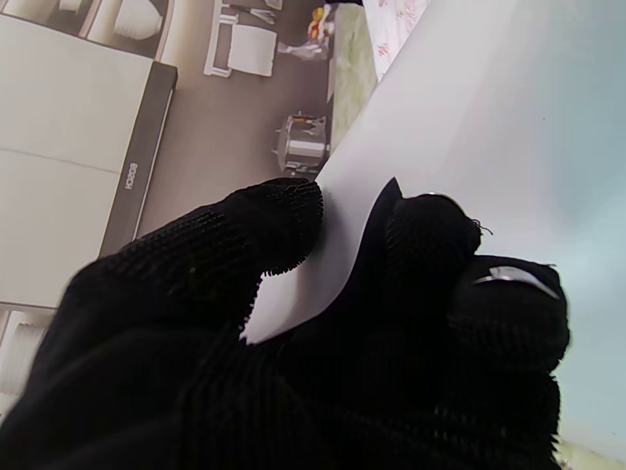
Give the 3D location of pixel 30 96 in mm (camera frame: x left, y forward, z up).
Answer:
(469, 563, 230)

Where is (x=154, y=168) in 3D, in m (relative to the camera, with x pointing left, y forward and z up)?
(0.285, 0.626, 0.119)

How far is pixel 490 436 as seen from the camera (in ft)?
0.21

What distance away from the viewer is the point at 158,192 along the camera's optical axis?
0.62m

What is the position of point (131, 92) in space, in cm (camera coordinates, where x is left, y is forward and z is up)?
(32.5, 61.7, 25.4)

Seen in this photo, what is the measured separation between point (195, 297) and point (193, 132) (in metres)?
0.66

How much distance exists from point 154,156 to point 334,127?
1.054 feet

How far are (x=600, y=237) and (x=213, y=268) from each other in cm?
15.5

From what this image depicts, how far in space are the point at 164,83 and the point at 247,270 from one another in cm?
68.6

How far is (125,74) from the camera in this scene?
61.8 centimetres

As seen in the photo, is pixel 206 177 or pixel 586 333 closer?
pixel 586 333

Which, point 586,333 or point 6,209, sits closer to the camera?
point 586,333

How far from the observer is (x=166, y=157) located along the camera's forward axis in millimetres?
637

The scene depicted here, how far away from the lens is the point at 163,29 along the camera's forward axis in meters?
0.66

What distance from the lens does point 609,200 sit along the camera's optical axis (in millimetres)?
145

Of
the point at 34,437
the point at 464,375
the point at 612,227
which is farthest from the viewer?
the point at 612,227

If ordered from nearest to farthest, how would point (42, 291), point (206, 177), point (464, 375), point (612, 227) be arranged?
1. point (464, 375)
2. point (612, 227)
3. point (42, 291)
4. point (206, 177)

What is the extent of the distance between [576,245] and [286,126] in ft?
1.98

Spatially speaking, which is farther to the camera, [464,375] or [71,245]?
[71,245]

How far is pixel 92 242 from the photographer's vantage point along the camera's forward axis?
0.56 meters

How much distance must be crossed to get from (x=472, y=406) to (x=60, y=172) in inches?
26.55

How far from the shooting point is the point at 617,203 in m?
0.14

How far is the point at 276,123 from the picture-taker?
0.70 meters
